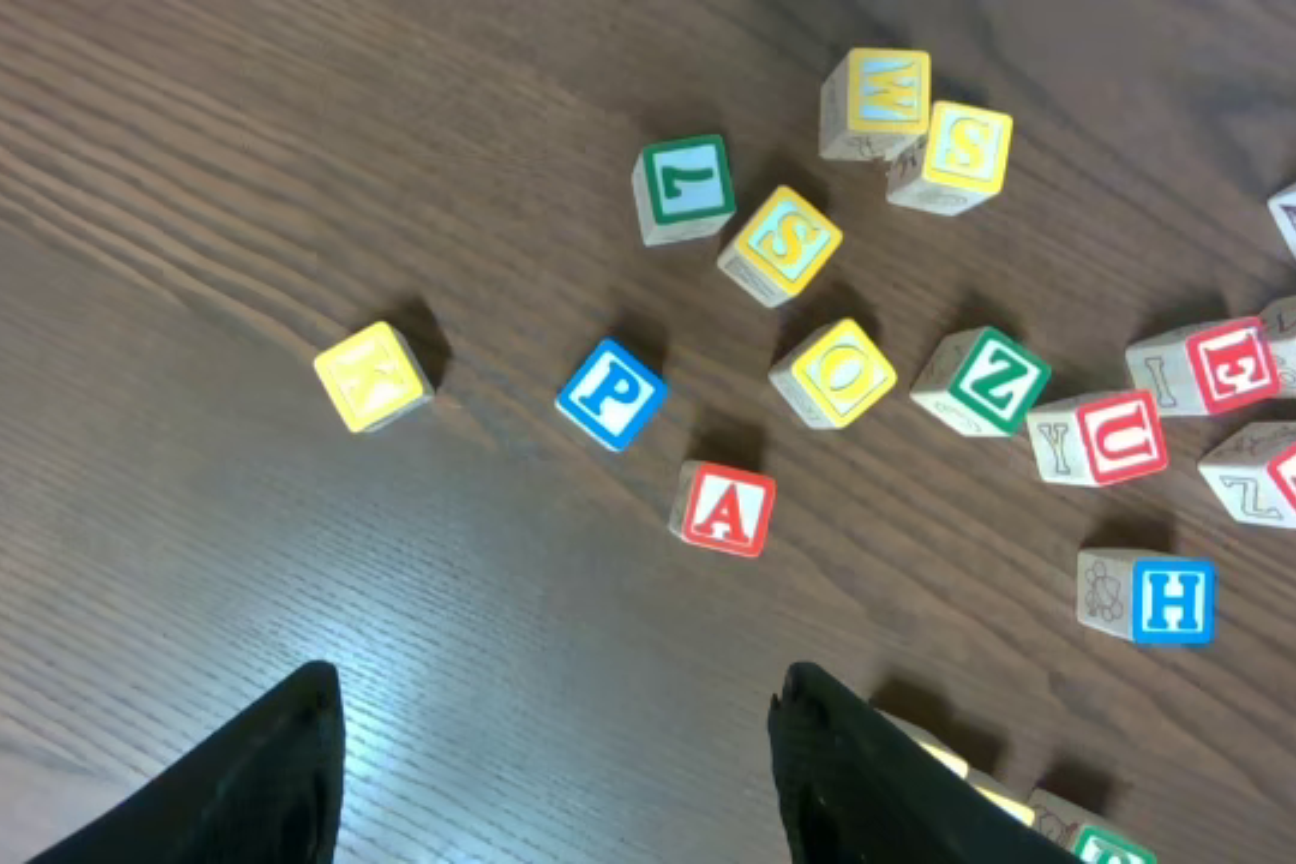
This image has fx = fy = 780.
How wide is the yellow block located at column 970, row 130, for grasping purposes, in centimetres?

3.0

